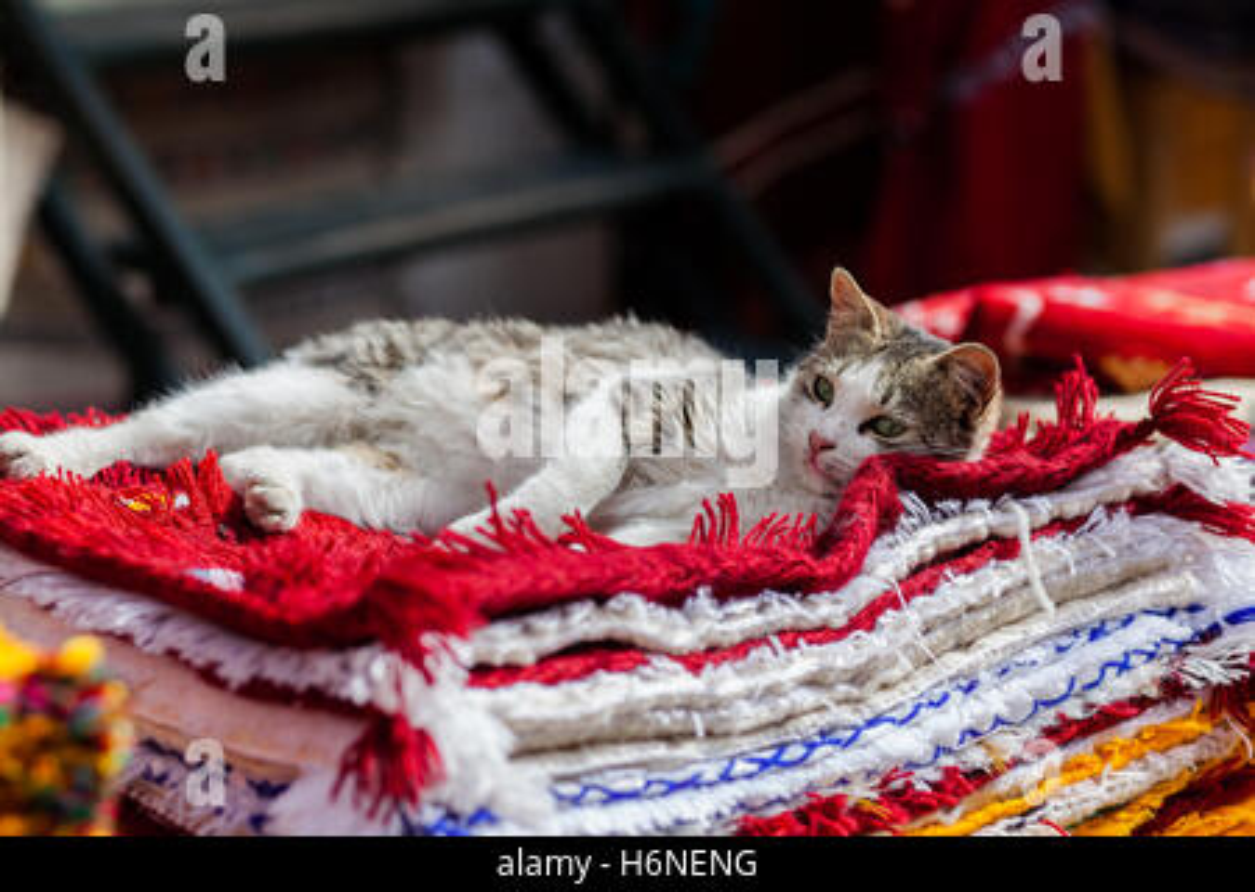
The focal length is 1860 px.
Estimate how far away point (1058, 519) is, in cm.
93.4
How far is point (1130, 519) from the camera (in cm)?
95.6
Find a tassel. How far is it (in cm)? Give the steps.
Pixel: (389, 765)
Edges: (333, 795), (433, 742)
Size in the image = sqrt((433 - 333)^2 + (795 - 742)^2) = 113 px
True size ≈ 4.5 cm
Depth = focal length * true size / size in the image = 1860 * 4.5 / 113 = 74.1 cm
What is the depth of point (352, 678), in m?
0.74
